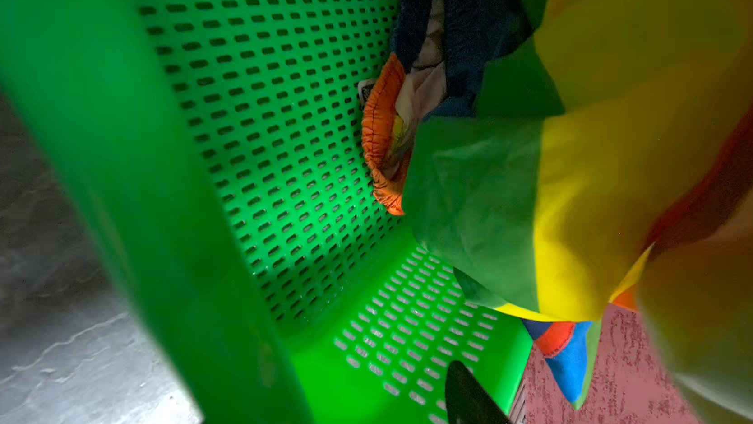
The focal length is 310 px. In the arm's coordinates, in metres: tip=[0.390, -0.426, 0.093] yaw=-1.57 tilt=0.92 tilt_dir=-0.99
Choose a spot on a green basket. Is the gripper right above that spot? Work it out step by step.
Green basket: at (320, 346)
Spot straight below the gripper: (232, 318)
Offset right in the picture ≈ 0.043 m
Offset up in the picture ≈ -0.022 m
Picture right, in the arm's axes = (cos(yaw), sin(yaw)) = (cos(-1.57), sin(-1.57)) = (0.001, -1.000)
Picture up, in the arm's axes = (-sin(yaw), cos(yaw)) = (1.000, 0.001)
Move = offset right × picture right + offset up × picture up = 0.043 × (0.001, -1.000) + (-0.022) × (1.000, 0.001) = (-0.022, -0.043) m
Target = tip + move = (0.390, -0.426) + (-0.022, -0.043) = (0.368, -0.469) m
Length of the move = √((-0.022)² + (-0.043)²) = 0.048 m
Lined up (within 0.02 m)? 0.048 ≥ 0.02, so no
